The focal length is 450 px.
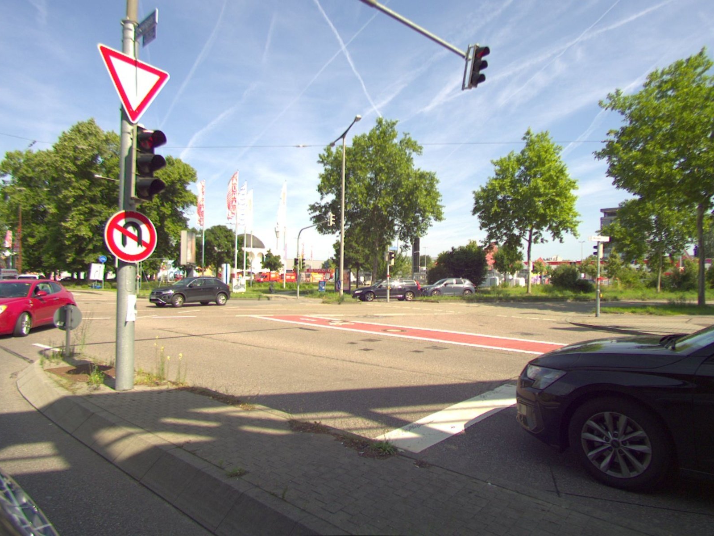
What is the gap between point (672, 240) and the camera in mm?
43681

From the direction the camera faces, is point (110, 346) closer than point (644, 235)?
Yes

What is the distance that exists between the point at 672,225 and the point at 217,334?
4799 centimetres

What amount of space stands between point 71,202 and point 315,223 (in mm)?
36924

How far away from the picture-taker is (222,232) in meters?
63.7

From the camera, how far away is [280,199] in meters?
49.8

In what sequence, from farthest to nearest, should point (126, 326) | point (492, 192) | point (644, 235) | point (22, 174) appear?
point (22, 174) > point (644, 235) > point (492, 192) > point (126, 326)

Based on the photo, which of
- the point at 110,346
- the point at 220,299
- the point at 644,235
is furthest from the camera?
the point at 644,235

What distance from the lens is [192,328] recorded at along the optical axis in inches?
534

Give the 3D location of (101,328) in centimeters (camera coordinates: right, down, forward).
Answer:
(-770, 177, 1346)

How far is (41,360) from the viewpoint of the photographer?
26.3 ft

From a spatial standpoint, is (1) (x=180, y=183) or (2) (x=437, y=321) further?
(1) (x=180, y=183)

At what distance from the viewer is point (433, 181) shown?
1389 inches

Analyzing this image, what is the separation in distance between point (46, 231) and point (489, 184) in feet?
228

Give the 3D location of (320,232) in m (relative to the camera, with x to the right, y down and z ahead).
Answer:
(-3.02, -2.85, 36.90)

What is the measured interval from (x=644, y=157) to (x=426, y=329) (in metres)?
14.6

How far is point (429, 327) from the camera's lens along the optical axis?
1477 cm

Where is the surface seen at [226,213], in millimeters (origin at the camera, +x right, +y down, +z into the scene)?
(-13227, -5344, 45237)

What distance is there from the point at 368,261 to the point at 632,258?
84.2ft

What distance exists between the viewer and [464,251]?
48.1m

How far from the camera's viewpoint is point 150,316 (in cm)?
1783

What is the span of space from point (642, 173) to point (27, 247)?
8680 cm

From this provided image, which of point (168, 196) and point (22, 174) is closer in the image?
point (168, 196)
